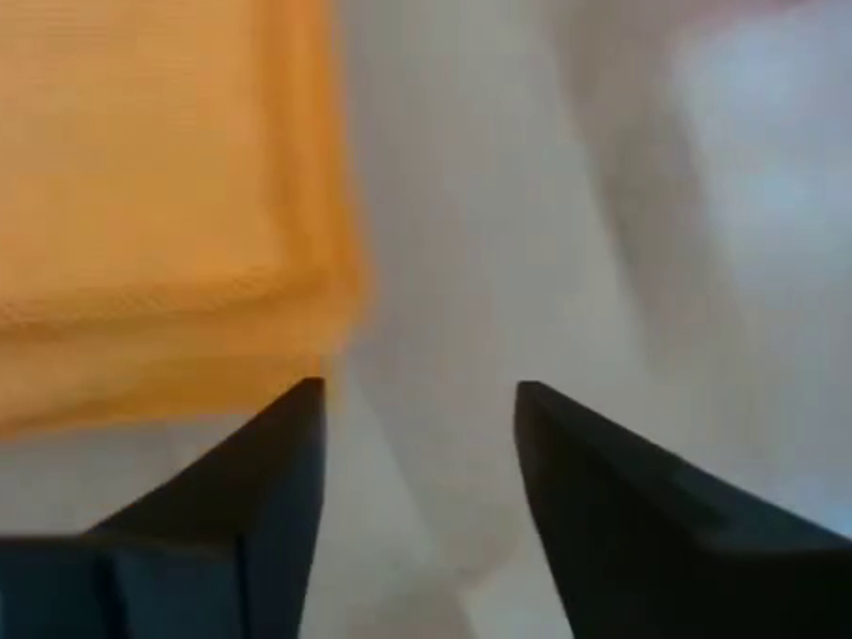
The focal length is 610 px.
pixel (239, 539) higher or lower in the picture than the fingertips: Lower
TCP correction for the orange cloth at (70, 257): Left 0.073 metres and up 0.020 metres
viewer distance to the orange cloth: 0.123 metres
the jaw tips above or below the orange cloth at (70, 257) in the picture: Below
